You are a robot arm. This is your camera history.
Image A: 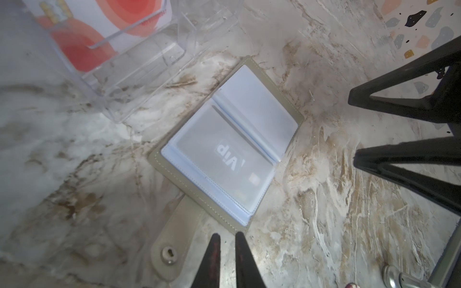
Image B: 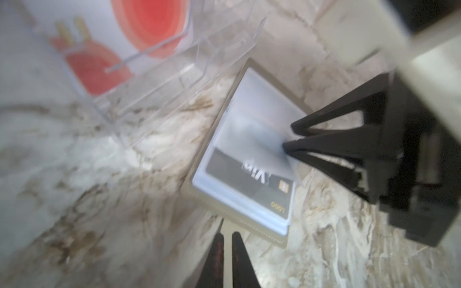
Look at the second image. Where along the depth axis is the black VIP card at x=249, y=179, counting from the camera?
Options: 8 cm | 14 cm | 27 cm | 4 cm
14 cm
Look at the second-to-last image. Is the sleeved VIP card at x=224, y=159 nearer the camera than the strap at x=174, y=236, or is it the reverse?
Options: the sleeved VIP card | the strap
the strap
